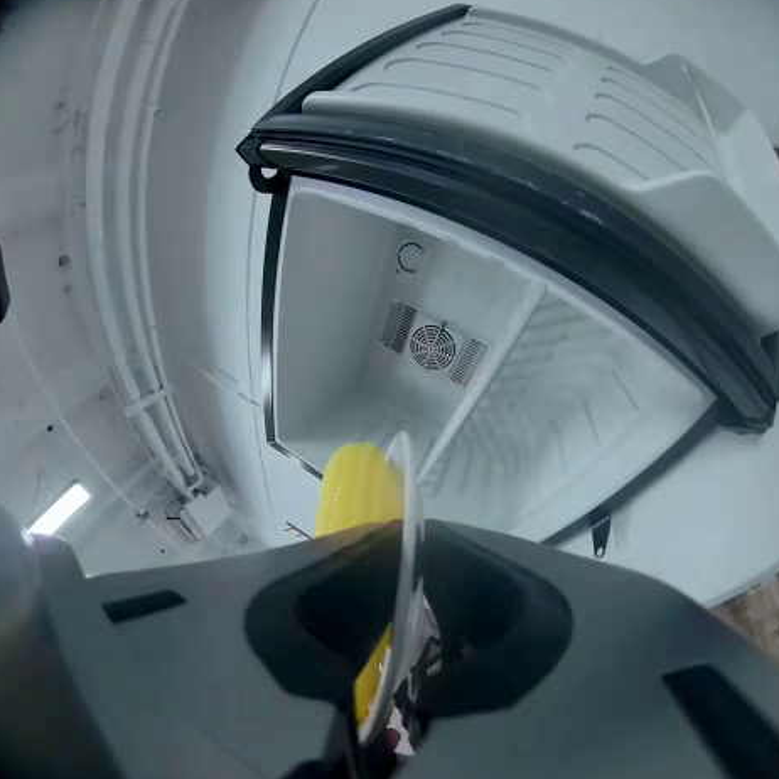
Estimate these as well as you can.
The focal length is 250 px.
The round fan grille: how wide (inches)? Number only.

3.0

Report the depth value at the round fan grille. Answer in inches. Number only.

16.8

